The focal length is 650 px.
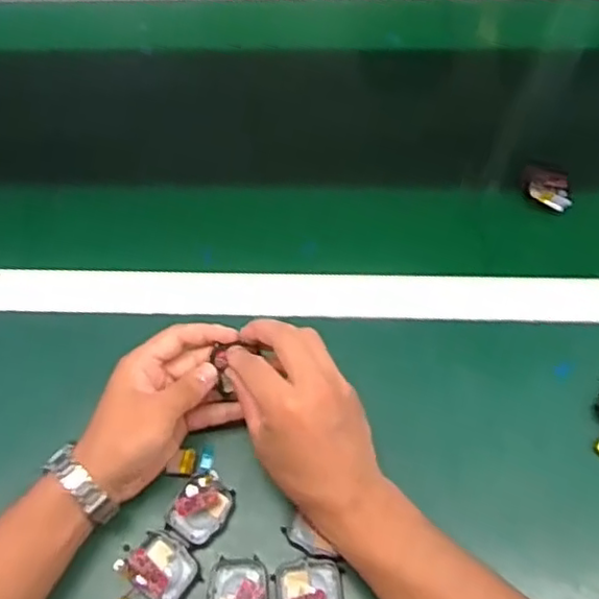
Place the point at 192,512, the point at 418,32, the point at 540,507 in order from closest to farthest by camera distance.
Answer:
the point at 192,512 < the point at 540,507 < the point at 418,32

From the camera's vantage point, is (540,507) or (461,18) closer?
(540,507)

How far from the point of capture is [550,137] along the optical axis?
88.9 centimetres

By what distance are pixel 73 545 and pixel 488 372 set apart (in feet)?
1.122

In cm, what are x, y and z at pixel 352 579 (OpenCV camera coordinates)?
(3.5, 18.6, 44.5)

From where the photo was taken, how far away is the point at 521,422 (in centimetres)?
53.5

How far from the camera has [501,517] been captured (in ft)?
1.688

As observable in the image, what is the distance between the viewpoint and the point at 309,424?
39.8 centimetres

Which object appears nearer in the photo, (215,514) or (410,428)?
(215,514)

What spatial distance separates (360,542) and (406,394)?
175mm

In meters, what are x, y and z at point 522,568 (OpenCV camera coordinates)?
(0.154, 0.186, 0.470)

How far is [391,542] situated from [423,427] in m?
0.160

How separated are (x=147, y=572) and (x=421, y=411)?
24.9cm

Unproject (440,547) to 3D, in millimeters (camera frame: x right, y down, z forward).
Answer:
(84, 148, 402)

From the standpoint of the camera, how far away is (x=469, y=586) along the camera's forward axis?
1.277 ft

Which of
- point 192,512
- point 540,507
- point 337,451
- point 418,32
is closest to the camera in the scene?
point 337,451

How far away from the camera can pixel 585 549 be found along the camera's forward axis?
1.601ft

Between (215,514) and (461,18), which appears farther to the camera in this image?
(461,18)

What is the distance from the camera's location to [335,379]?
16.58 inches

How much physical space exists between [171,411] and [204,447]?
0.188ft

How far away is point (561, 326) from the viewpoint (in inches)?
21.40

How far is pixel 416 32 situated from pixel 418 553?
2.026 feet

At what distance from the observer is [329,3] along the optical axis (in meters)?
0.789
